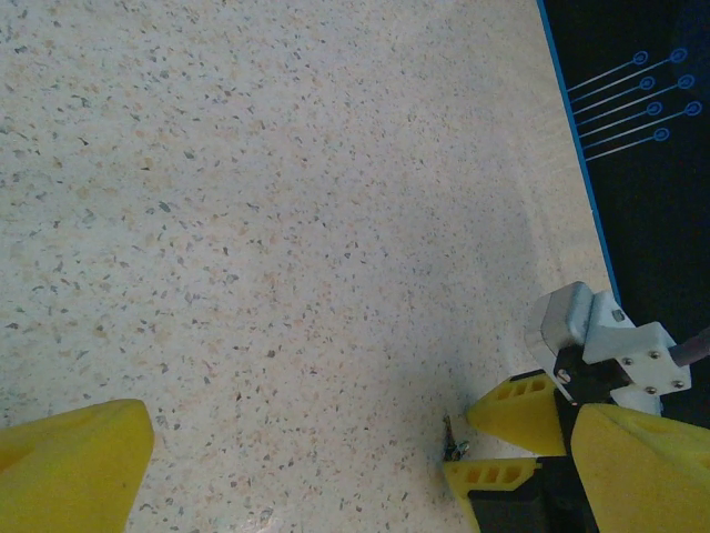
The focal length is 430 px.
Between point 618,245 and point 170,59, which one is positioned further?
point 618,245

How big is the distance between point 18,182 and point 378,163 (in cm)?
18.5

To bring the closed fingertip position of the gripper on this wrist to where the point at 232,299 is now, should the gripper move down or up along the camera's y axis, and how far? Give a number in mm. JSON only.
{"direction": "up", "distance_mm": 20}

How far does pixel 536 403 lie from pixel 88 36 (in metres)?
0.276

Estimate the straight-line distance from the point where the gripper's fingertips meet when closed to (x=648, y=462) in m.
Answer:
0.052

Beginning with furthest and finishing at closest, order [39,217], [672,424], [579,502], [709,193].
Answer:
1. [709,193]
2. [579,502]
3. [39,217]
4. [672,424]

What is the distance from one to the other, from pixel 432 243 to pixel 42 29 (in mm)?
226

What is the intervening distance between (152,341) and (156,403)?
22mm

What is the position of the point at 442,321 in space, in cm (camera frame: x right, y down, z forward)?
(5.7, 3.6, 28.2)

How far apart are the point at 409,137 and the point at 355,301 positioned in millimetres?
134

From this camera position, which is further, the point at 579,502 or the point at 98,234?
the point at 579,502

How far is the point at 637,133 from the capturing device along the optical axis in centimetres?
59.8

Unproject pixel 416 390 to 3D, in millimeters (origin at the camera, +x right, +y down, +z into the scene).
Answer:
(36, 72, 251)

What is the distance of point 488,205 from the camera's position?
1.198ft

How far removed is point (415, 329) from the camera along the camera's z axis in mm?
262

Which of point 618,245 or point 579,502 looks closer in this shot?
point 579,502

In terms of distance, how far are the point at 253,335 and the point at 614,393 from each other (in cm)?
14.9

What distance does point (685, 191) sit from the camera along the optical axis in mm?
565

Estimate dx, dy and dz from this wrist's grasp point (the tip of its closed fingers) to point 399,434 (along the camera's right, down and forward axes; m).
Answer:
(0.023, 0.057, 0.140)

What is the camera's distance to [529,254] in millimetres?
404

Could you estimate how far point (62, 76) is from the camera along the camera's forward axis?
15.1 cm

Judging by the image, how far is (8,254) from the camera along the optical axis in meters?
0.130

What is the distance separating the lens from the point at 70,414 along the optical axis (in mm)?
82

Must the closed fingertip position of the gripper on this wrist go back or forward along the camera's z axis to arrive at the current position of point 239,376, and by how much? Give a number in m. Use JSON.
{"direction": "forward", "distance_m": 0.082}

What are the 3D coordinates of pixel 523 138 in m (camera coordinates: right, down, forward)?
(0.178, -0.135, 0.456)

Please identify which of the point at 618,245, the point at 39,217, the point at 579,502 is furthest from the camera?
the point at 618,245

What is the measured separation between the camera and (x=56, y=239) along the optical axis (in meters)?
0.139
